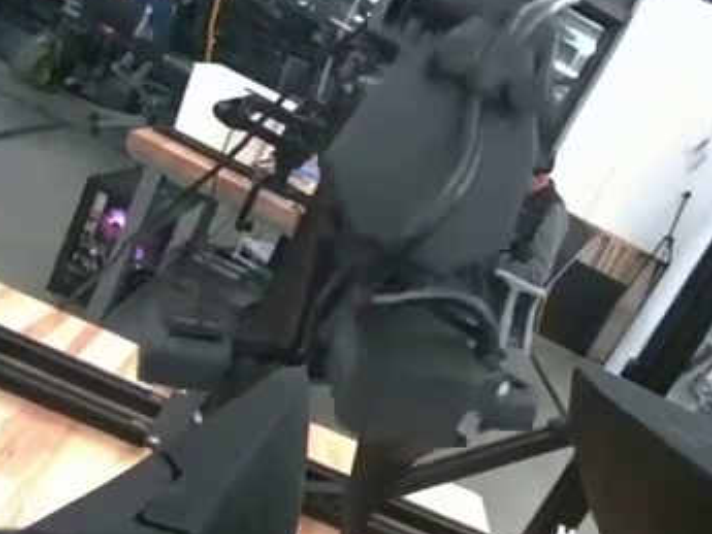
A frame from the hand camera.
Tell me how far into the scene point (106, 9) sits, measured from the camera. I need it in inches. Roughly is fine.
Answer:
about 160in
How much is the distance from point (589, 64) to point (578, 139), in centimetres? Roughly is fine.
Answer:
about 51cm
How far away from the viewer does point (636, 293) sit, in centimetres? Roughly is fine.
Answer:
about 447cm
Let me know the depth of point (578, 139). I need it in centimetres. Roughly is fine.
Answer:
about 438cm
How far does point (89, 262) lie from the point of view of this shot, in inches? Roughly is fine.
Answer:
about 99in
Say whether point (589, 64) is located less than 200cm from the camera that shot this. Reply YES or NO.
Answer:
NO
